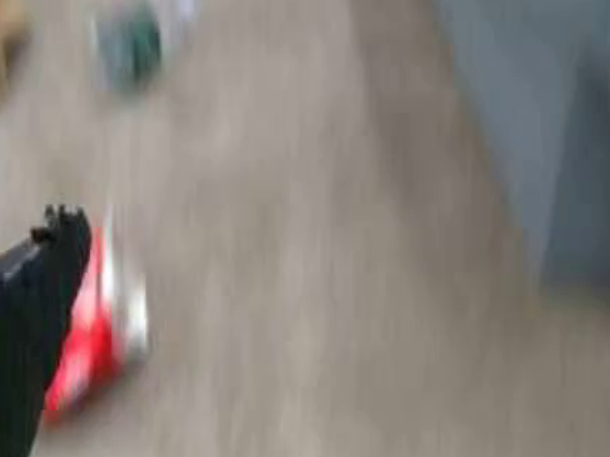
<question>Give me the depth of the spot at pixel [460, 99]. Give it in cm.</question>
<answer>about 83.3 cm</answer>
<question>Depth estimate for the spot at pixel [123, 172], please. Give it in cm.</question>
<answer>about 75.6 cm</answer>
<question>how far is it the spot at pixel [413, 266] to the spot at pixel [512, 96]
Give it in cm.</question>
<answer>about 15.1 cm</answer>
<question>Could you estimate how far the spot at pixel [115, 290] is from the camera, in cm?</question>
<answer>about 53.7 cm</answer>
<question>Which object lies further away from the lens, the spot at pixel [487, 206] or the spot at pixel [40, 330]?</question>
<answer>the spot at pixel [487, 206]</answer>
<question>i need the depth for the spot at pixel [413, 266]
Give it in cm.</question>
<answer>about 64.6 cm</answer>
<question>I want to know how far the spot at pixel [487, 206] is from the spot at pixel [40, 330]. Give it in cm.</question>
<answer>about 64.5 cm</answer>
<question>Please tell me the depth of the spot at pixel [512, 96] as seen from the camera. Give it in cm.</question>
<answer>about 65.1 cm</answer>
